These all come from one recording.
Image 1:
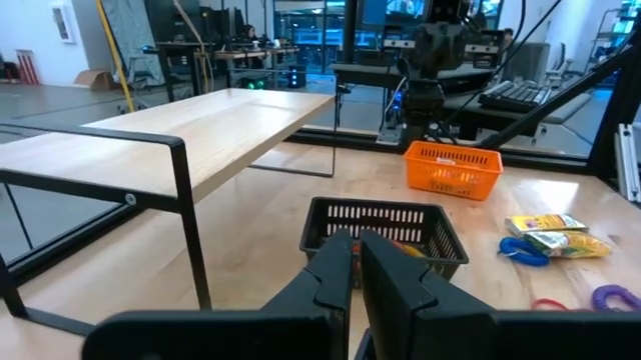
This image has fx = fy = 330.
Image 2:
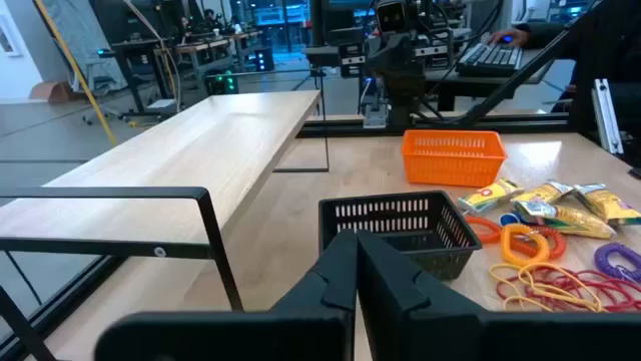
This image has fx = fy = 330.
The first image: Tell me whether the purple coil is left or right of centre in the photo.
Right

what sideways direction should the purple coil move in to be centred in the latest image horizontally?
Left

